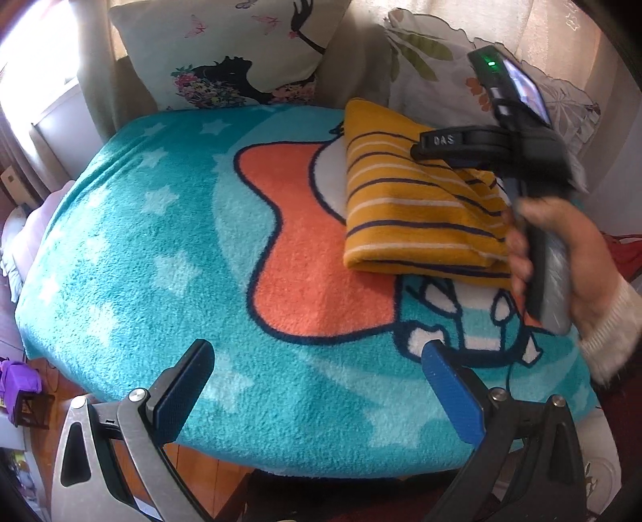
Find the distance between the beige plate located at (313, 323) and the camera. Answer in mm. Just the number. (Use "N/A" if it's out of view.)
N/A

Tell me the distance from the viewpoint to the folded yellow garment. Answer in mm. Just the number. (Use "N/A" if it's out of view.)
203

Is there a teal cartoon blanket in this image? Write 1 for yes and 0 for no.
1

